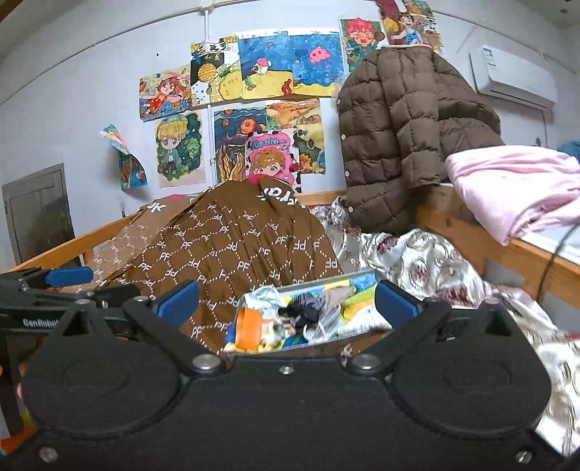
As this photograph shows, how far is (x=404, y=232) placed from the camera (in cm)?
80.9

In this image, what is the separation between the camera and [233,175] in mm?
1252

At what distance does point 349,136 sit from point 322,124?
411 millimetres

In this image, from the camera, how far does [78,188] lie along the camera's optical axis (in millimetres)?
1197

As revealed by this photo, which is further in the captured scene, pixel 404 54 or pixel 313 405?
pixel 404 54

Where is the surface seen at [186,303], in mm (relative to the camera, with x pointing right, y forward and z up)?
(-49, 114, -31)

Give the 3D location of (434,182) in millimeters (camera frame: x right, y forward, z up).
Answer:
(380, 655, 140)

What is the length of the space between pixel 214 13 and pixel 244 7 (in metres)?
0.172

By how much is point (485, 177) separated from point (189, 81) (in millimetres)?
1336

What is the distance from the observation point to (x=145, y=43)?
1079mm

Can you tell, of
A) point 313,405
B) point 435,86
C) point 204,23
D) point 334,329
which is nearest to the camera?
point 313,405

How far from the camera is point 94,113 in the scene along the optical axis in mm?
1127

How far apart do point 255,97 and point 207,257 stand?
0.856 metres

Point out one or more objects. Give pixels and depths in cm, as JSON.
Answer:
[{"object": "tray", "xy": [326, 280], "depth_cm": 69.9}]

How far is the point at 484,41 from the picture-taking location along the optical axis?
1.241 meters

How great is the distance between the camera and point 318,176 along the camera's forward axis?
4.222 feet

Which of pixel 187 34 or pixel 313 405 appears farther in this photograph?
pixel 187 34

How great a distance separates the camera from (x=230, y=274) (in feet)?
2.380
